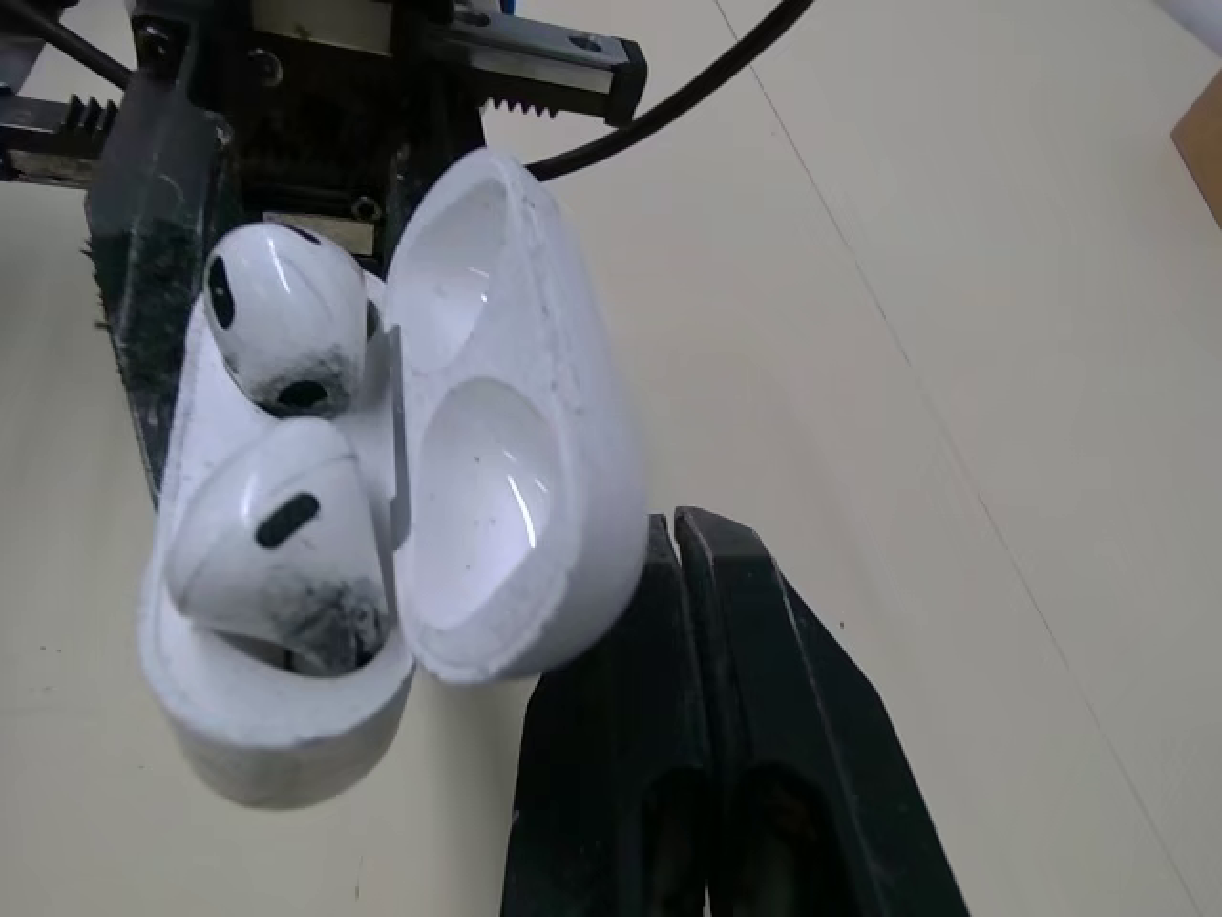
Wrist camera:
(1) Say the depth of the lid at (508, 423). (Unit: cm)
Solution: 6.0 centimetres
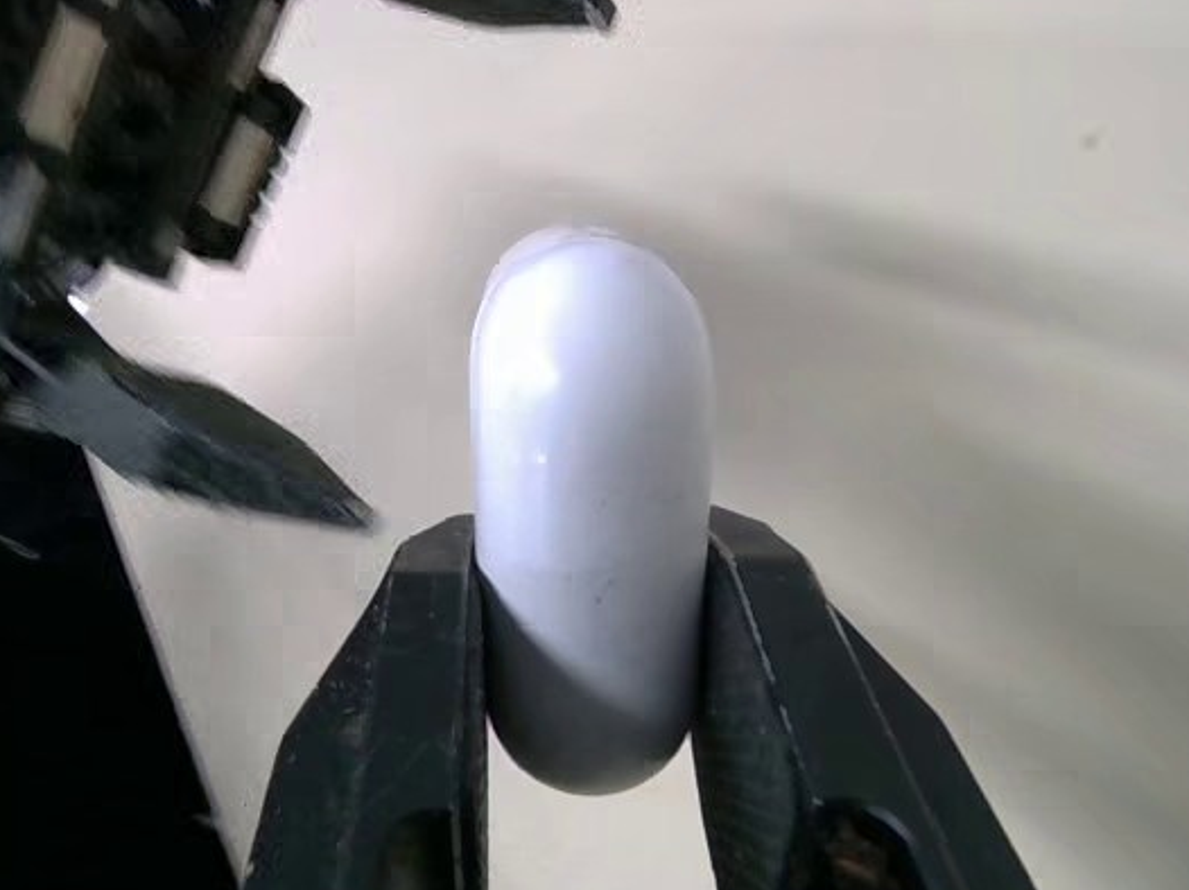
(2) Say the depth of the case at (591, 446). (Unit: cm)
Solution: 7.1 centimetres
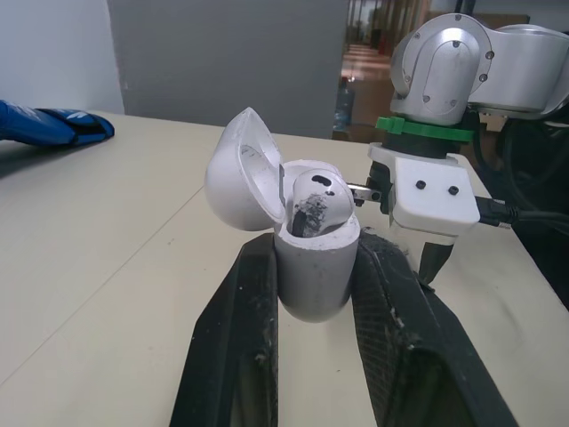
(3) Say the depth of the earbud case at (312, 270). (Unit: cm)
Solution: 7.8 centimetres
